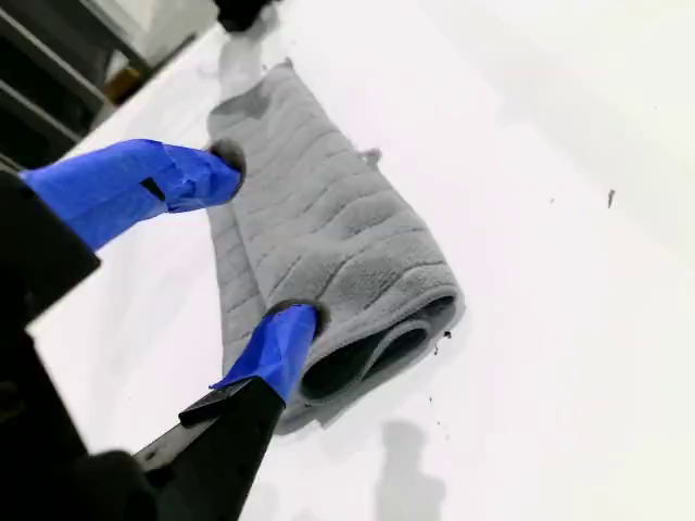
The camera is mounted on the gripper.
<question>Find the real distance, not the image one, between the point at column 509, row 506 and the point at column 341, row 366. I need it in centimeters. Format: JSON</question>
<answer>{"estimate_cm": 7.0}</answer>
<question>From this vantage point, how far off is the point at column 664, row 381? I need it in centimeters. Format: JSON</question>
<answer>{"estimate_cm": 13.9}</answer>
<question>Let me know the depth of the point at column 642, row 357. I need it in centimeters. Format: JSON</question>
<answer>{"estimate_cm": 14.5}</answer>
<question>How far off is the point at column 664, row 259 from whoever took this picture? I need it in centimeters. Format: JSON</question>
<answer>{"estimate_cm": 15.3}</answer>
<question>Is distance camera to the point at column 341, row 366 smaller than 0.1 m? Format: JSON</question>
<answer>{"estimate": false}</answer>
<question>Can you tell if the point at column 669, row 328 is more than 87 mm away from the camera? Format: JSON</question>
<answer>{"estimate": true}</answer>
